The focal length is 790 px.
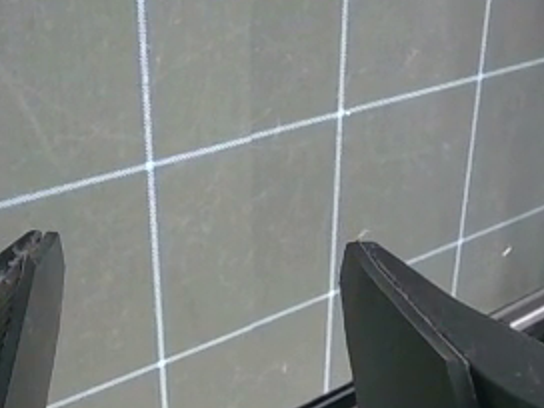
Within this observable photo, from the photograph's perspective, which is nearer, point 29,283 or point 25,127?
point 29,283

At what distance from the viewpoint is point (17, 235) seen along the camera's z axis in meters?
0.320

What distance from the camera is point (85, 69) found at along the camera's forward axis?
309mm

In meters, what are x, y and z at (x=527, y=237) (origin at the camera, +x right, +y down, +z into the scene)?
(0.173, 0.022, 0.551)

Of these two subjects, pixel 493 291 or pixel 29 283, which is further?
pixel 493 291

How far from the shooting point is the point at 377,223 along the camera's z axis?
1.484ft

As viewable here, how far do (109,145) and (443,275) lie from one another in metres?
0.262

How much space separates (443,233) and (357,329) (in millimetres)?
372

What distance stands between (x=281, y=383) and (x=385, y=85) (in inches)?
7.01

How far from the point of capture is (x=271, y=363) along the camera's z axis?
0.444 m

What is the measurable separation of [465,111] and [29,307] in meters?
0.377

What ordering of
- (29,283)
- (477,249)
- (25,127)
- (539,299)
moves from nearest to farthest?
1. (29,283)
2. (25,127)
3. (477,249)
4. (539,299)

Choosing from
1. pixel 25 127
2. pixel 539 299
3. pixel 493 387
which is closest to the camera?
pixel 493 387

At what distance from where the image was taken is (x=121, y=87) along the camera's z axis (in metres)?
0.322

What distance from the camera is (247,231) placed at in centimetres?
39.5

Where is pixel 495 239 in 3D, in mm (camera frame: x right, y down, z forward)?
(145, 22, 529)

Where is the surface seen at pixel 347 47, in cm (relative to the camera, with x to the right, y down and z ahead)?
(3.7, -7.8, 38.7)

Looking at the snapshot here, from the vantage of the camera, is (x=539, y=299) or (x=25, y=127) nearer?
(x=25, y=127)

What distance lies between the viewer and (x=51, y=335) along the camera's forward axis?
13.8 cm

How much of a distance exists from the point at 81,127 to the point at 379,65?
16.4 centimetres

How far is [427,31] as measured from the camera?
0.417m

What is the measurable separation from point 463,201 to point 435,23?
4.86 inches

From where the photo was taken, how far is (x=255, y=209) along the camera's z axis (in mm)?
393
